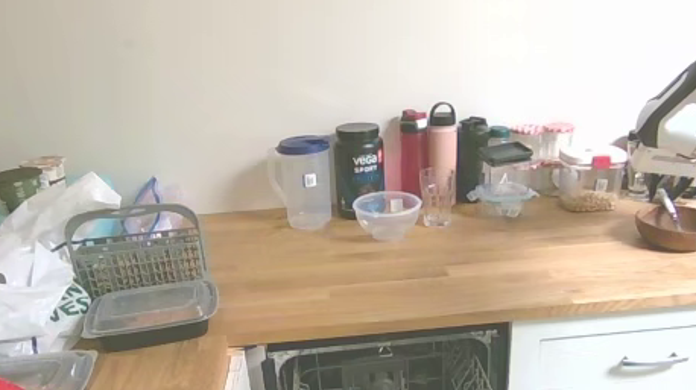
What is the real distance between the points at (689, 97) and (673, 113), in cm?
5.8
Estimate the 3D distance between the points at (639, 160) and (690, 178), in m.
0.132
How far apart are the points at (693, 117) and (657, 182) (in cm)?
26.4
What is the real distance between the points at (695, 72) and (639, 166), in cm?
36.2
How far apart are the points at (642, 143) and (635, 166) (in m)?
0.170
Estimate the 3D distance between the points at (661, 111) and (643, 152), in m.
0.227
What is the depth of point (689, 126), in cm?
110.5
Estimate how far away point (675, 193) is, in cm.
136.2
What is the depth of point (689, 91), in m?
0.986
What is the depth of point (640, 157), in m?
1.289
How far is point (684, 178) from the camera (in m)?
1.322
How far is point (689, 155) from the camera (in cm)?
113.5
